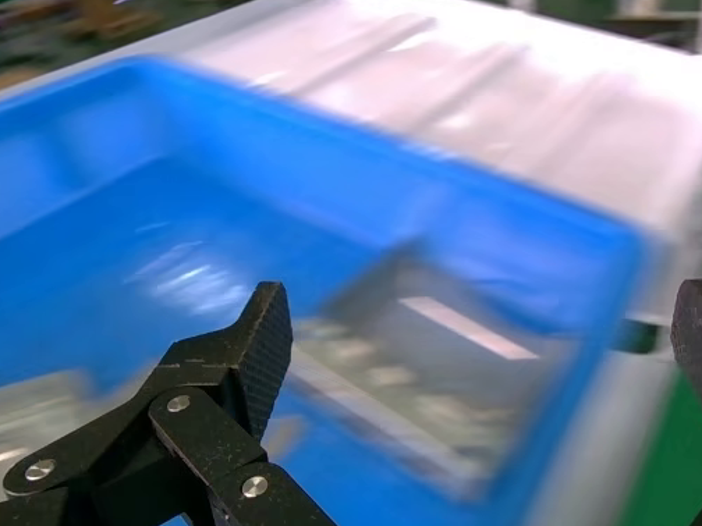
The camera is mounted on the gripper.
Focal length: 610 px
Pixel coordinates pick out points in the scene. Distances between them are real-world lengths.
1. Can you estimate how far the spot at pixel column 676, row 134 is from the spot at pixel column 216, row 461?
About 53.1 centimeters.
2. In this photo, does the spot at pixel column 205, row 373 lie less than 20 centimeters from the point the shot was taken from?
Yep.
3. Checking: how far is the spot at pixel column 216, row 461 from my camera right now?
About 9.7 centimeters.
4. Of the spot at pixel column 195, row 379 and the spot at pixel column 676, row 134, which lies nearer to the camera?
The spot at pixel column 195, row 379.
